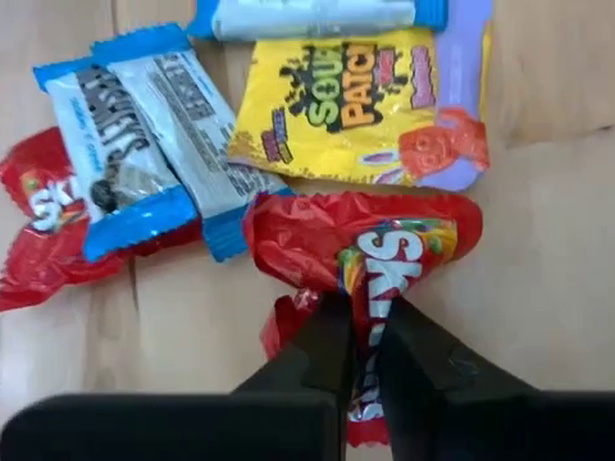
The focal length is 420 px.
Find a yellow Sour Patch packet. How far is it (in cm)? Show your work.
Position in the image: (338, 97)
Endpoints: (243, 99), (433, 108)
Span in the image = √((433 − 243)² + (108 − 99)²) = 190 px
Physical span ≈ 6.4 cm
Depth = focal length × physical span / span in the image = 420 × 6.4 / 190 = 14.1 cm
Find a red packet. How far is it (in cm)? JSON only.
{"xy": [45, 264], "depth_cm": 13.8}
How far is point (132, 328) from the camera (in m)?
0.141
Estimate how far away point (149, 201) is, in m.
0.124
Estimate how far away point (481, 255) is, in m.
0.127
